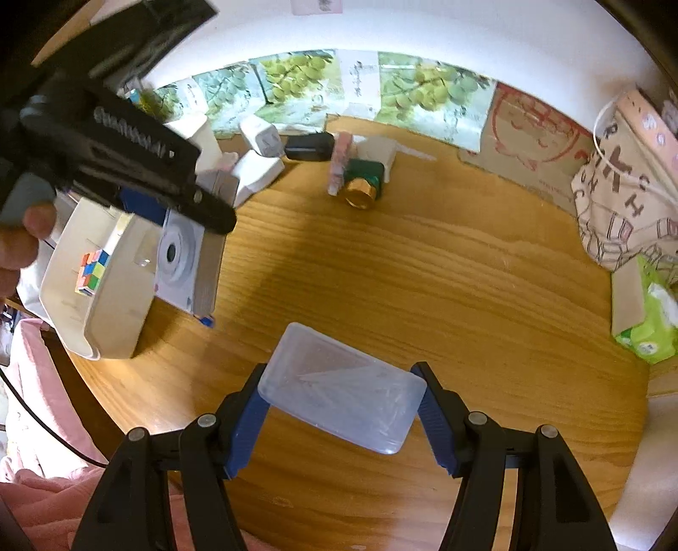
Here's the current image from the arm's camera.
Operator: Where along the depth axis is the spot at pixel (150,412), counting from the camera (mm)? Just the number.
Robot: 207
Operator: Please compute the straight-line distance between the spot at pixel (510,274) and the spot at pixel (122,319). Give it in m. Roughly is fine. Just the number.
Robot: 0.40
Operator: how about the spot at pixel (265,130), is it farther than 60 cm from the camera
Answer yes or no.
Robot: no
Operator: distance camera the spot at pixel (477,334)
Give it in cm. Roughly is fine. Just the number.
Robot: 21
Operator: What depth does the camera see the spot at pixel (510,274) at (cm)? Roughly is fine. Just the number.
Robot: 22
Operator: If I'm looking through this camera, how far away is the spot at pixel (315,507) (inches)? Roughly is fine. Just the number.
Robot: 7
